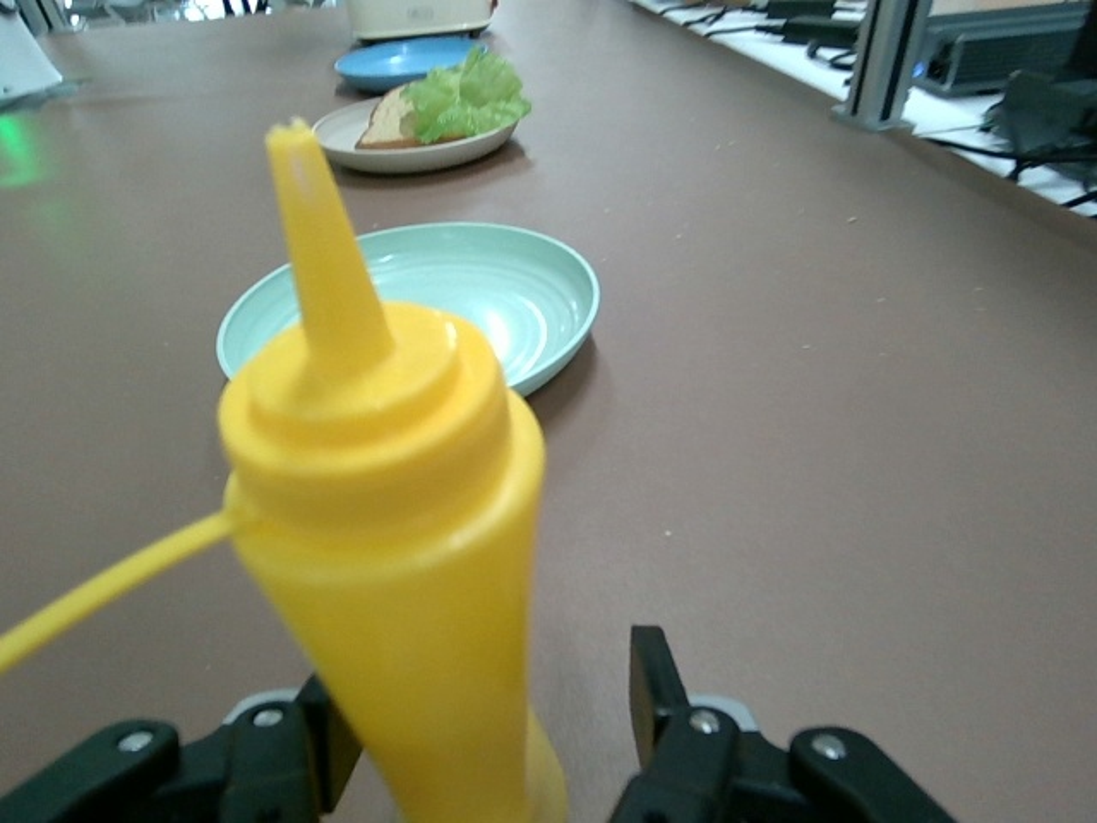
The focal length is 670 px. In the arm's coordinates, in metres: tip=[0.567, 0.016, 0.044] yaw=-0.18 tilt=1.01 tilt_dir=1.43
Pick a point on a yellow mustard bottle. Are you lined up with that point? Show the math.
Yellow mustard bottle: pixel (386, 549)
Going straight down, the gripper lands at: (524, 733)
Error right in the image ~ -0.003 m
Error up in the image ~ -0.039 m (as if seen from straight overhead; perspective puts the point's pixel above the landing spot)
Image right, in the arm's axes = (cos(yaw), sin(yaw)) = (cos(-0.18), sin(-0.18)) = (0.984, -0.179)
Image up, in the arm's axes = (-sin(yaw), cos(yaw)) = (0.179, 0.984)
Move = error right * image right + error up * image up = -0.003 * (0.984, -0.179) + (-0.039) * (0.179, 0.984) = (-0.010, -0.038) m
Goal = tip + move = (0.567, 0.016) + (-0.010, -0.038) = (0.557, -0.022) m
Length of the move = sqrt((-0.010)**2 + (-0.038)**2) = 0.039 m
Lined up (within 0.02 m)? 0.039 >= 0.02, so no
